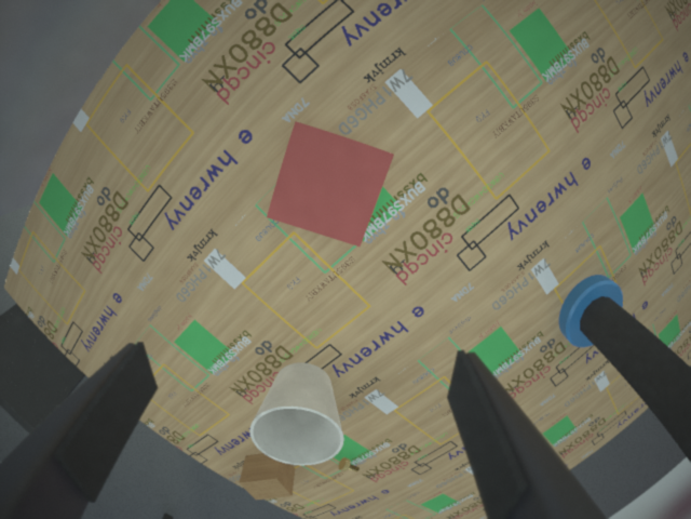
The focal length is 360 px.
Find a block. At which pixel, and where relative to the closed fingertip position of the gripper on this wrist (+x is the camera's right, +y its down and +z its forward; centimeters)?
(267, 477), offset (-8.9, 25.3, 31.4)

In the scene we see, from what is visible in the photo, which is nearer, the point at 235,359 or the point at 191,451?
the point at 235,359

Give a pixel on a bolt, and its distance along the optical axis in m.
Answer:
[346,465], 0.421 m

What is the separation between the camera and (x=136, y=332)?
1.187ft

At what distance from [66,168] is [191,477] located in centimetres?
223.2

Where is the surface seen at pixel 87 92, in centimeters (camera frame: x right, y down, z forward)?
(-40.4, -26.2, 41.3)

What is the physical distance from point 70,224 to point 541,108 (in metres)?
0.502

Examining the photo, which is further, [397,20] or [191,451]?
[191,451]

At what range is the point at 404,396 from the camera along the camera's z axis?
39.5 centimetres

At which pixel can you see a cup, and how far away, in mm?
[298,426], 365 mm

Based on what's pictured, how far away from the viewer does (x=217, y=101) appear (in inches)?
10.88

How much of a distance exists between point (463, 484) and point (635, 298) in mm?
385

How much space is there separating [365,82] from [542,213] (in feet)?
0.693

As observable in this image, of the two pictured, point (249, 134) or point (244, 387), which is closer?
point (249, 134)

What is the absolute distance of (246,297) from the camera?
1.133 ft

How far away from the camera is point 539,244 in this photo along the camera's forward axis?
0.328m

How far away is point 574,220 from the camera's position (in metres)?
0.318

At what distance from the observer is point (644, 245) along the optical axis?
12.95 inches

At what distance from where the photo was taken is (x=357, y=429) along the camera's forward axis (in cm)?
41.5

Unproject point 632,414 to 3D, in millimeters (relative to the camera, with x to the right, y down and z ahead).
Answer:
(508, 275, 444)

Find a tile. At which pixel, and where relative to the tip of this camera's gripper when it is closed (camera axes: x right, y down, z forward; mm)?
(328, 184), offset (-3, -91, 225)
